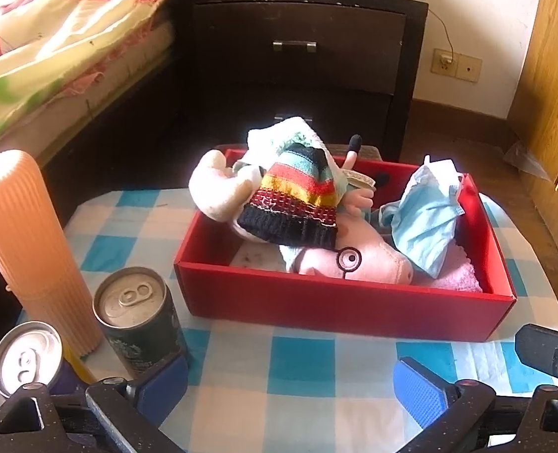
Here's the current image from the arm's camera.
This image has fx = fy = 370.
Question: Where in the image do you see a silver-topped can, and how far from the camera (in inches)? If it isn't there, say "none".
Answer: (25,355), 6.6 inches

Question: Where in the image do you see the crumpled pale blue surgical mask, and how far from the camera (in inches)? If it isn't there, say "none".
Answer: (425,224), 11.9 inches

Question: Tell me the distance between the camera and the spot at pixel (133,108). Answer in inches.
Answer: approximately 25.0 inches

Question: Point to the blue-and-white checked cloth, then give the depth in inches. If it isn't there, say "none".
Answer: (304,378), 11.1 inches

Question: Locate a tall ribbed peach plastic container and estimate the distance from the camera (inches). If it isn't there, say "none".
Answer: (28,249), 8.0 inches

